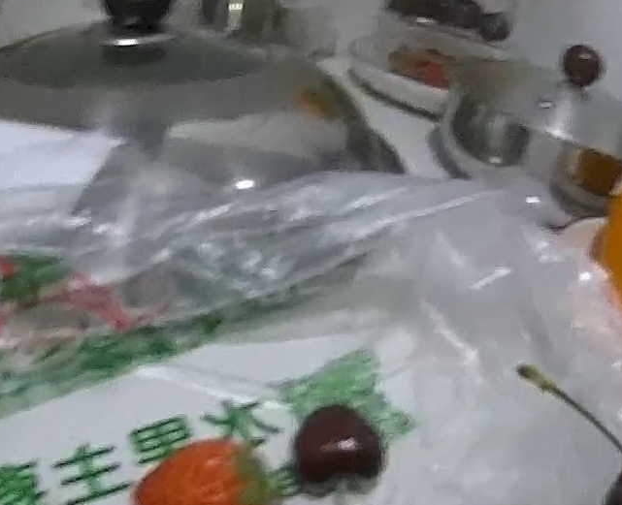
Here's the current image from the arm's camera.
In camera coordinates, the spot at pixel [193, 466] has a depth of 0.14 metres.
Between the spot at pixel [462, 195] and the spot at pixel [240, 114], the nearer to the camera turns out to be the spot at pixel [462, 195].
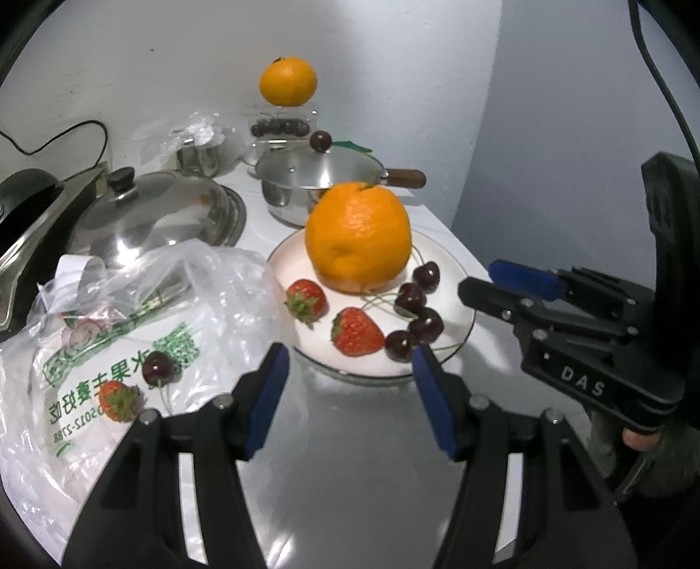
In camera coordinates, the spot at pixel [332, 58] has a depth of 0.42 metres.
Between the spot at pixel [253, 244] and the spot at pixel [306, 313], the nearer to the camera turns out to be the spot at pixel [306, 313].
